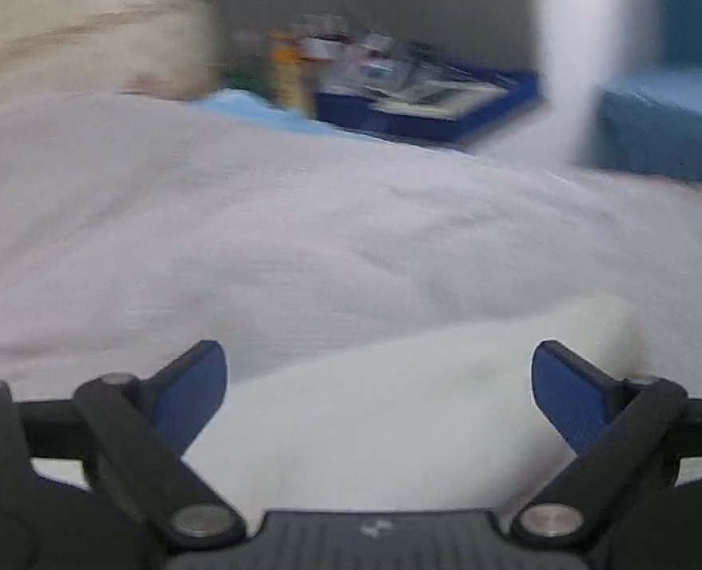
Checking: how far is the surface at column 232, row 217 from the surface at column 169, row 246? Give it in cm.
It comes to 5.5 cm.
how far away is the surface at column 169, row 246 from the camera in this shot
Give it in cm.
The surface at column 169, row 246 sits about 43.0 cm away.
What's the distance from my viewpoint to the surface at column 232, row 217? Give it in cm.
45.0 cm, roughly.
